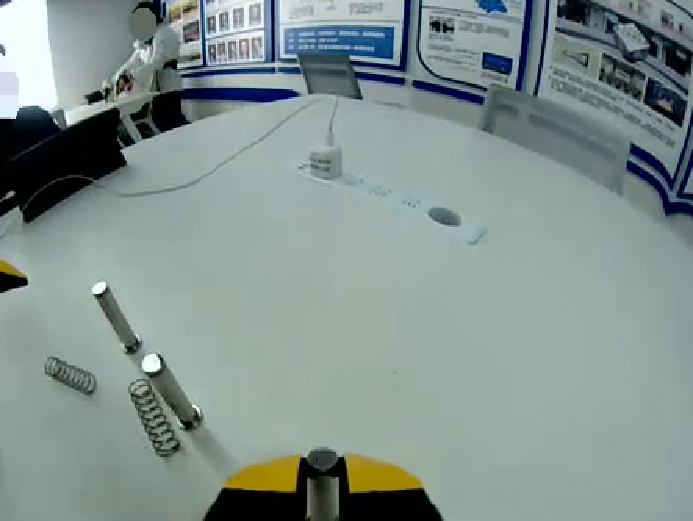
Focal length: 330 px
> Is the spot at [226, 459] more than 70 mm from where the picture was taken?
Yes.
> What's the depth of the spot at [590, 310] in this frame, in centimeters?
Depth: 26.2 cm.
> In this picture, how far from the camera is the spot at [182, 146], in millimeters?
Around 573 mm.
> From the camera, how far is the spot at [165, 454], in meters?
It's about 0.139 m away.
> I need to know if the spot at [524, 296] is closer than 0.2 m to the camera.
No.
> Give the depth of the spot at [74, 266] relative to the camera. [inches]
That's 10.5 in.
